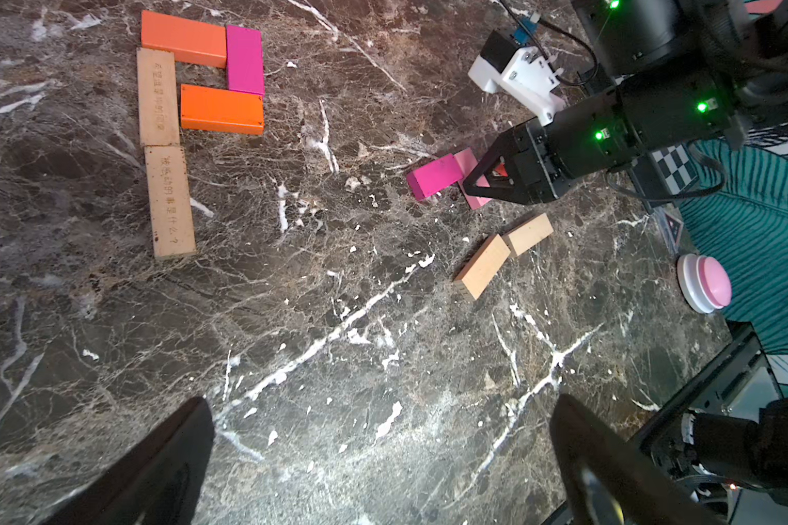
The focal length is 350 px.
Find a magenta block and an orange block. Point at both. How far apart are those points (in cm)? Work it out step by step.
Magenta block: at (243, 40), depth ~ 30.1 cm
Orange block: at (195, 40), depth ~ 28.2 cm
Gap in the image plane ~ 3.3 cm
Depth gap = 30.1 - 28.2 = 1.9 cm
Distance = sqrt(gap in the image plane**2 + depth gap**2) = sqrt(3.3**2 + 1.9**2) = 3.8 cm
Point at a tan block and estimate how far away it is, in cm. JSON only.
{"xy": [491, 255], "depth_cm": 36.6}
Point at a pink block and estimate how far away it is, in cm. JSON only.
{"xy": [436, 175], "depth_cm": 36.0}
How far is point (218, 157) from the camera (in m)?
0.280
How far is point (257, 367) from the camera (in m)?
0.253
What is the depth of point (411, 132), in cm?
38.0
